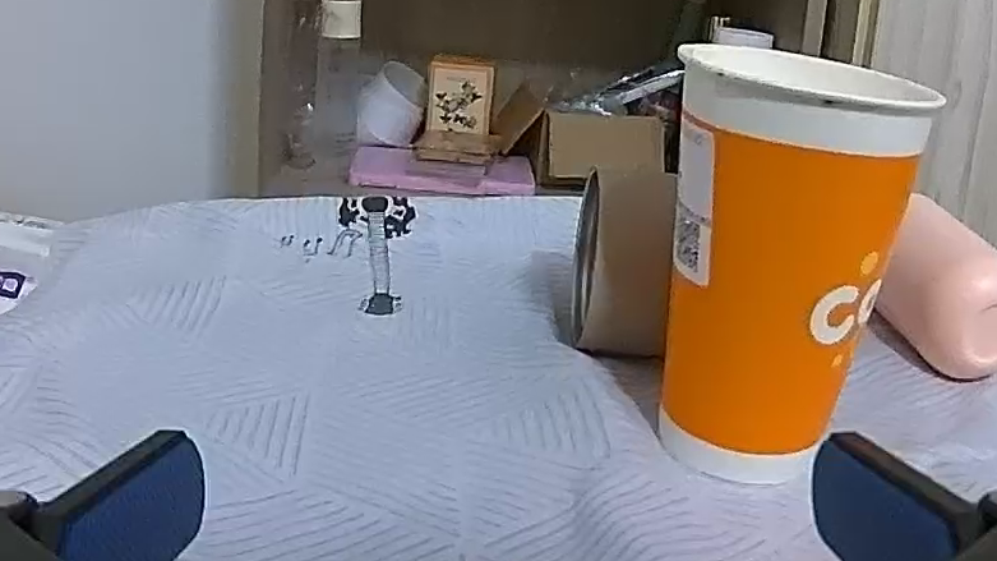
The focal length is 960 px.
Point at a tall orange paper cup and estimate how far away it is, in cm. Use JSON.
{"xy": [780, 261], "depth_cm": 28.0}
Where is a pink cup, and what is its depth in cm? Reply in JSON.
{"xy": [958, 293], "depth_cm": 38.5}
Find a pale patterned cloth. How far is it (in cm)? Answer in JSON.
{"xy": [424, 453], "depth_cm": 31.1}
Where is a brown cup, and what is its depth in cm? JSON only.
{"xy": [619, 261], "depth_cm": 36.3}
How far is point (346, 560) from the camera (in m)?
0.250
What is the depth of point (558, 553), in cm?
26.4
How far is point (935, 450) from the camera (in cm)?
32.8
